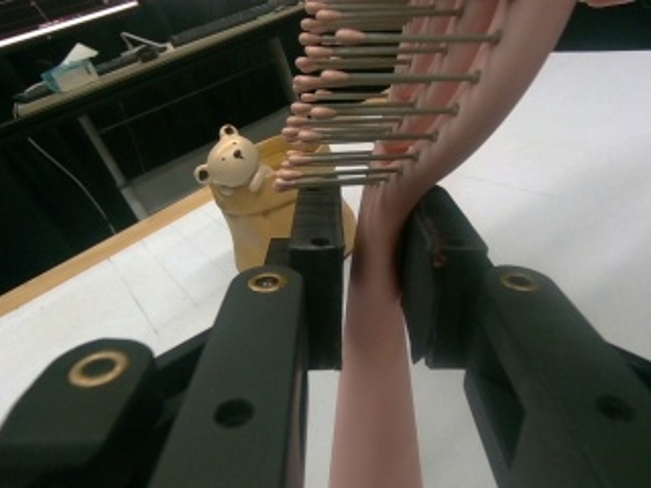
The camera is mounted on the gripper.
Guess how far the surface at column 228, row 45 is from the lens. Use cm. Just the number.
117.9
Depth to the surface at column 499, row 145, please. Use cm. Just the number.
36.2
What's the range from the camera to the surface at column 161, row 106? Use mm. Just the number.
1664
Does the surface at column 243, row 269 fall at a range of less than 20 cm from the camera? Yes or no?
No.
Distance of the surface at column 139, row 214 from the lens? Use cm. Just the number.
161.0
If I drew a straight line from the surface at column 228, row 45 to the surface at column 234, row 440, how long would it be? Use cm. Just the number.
127.9
